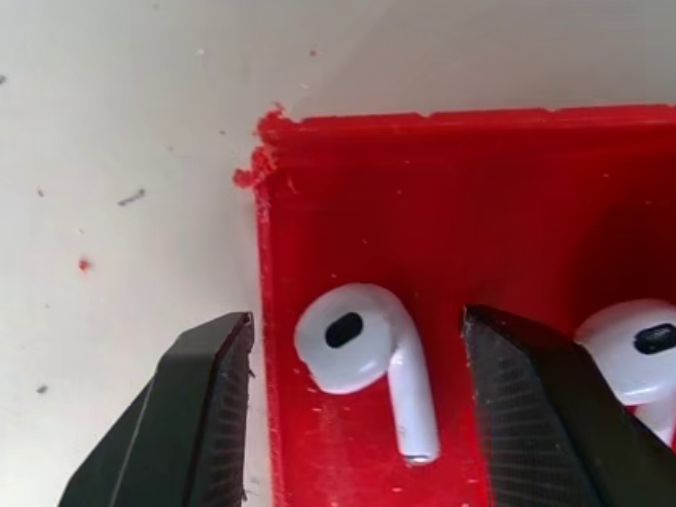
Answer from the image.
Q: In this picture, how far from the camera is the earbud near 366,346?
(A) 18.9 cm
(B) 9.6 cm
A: B
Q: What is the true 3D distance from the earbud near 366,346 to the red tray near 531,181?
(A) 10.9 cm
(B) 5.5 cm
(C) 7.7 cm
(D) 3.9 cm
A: D
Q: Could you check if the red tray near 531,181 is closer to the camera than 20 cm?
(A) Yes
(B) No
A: A
